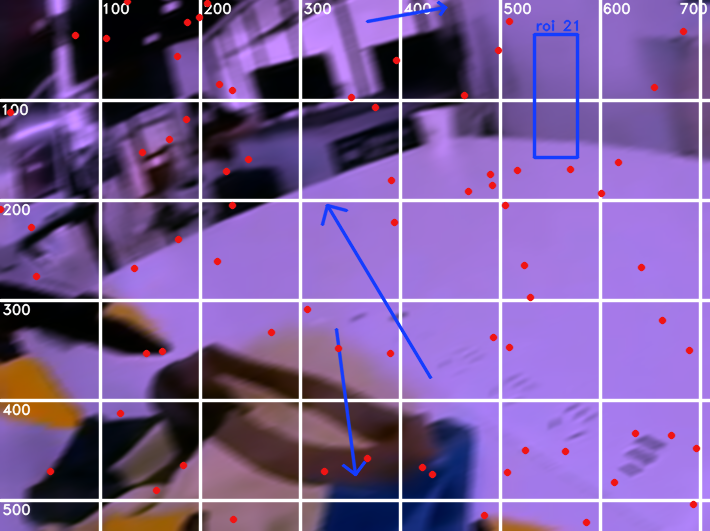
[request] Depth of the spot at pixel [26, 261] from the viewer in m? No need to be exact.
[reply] I'd estimate 0.26 m.
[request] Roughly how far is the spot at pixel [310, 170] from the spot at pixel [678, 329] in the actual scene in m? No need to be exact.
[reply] Just about 2.24 m.
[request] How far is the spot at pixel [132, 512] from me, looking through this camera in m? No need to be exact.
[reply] Roughly 0.18 m from the viewpoint.
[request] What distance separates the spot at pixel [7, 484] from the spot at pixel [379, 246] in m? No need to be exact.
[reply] About 0.42 m apart.
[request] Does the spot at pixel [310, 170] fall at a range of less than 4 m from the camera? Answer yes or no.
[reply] Yes.
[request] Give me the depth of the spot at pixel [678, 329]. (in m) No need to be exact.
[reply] That's 0.25 m.
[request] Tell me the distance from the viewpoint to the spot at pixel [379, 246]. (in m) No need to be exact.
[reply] Depth: 0.49 m.
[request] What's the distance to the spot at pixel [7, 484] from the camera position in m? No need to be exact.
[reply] It's about 0.24 m away.
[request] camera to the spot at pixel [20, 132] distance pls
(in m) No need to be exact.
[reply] Around 0.77 m.
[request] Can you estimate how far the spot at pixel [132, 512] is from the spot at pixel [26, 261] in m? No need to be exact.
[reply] roughly 0.19 m
